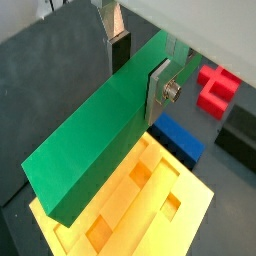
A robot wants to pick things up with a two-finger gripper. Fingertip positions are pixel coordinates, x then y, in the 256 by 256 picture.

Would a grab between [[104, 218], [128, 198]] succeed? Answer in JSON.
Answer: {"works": false, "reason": "too_narrow"}

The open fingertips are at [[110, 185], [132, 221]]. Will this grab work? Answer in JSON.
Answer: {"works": true}

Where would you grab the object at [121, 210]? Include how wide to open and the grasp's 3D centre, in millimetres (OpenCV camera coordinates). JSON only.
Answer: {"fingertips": [[109, 189], [132, 217]], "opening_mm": 56, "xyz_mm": [-7, 97, 276]}

